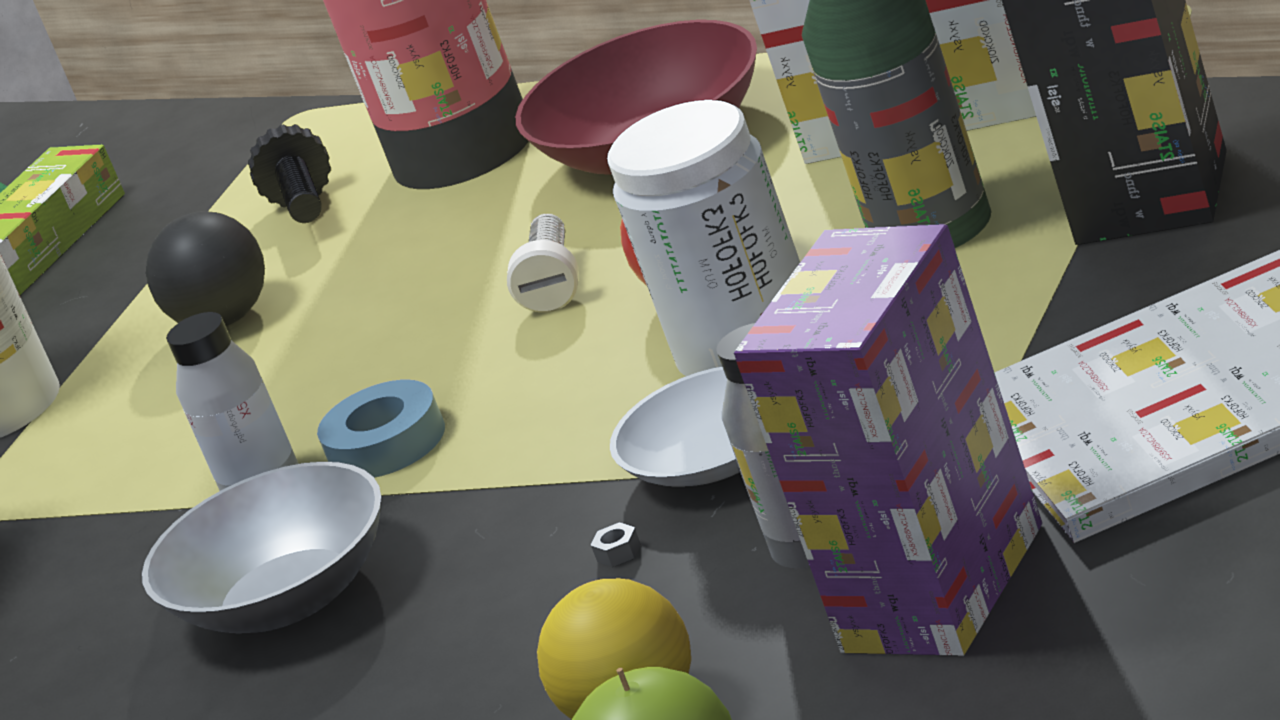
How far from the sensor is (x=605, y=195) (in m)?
2.067

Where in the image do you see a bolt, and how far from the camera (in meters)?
[543,268], 1.950 meters

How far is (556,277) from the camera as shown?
196.0 cm

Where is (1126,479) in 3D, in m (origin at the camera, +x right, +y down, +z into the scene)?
(0.214, 0.053, 1.621)

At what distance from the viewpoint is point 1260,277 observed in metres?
1.734

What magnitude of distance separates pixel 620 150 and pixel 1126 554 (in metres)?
0.357

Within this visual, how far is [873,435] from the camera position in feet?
4.985

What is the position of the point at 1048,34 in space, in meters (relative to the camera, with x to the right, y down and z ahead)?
(0.198, -0.158, 1.783)

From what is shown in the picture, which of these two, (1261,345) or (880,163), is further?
(880,163)

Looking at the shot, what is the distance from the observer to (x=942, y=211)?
6.140 feet

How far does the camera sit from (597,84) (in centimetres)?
214.3

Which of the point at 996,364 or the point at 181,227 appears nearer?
the point at 996,364

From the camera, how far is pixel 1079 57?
1.786 m

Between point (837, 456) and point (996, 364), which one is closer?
point (837, 456)

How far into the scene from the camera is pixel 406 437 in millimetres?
1864

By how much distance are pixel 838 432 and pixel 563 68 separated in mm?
654

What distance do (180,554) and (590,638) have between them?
324 mm

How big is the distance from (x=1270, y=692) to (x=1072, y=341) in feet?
0.986

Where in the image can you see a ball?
(607, 639)
